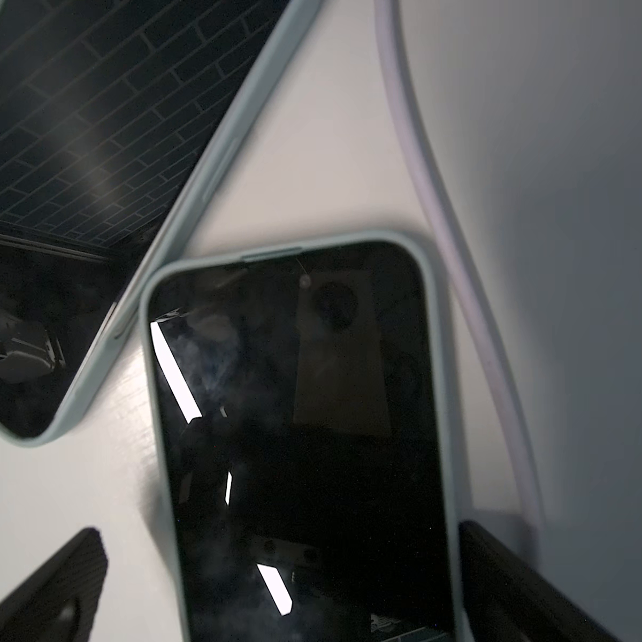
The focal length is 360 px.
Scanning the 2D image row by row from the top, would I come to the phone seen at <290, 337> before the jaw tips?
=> Yes.
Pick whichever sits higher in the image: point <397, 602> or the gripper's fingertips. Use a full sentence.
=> In the image, the gripper's fingertips appear higher than point <397, 602>.
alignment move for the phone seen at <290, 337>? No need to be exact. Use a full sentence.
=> To point right at the phone seen at <290, 337>, I need to shift 0 in right and 2 in up.
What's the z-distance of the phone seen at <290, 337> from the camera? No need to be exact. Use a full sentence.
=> The distance between the lens and the phone seen at <290, 337> is 4 in.
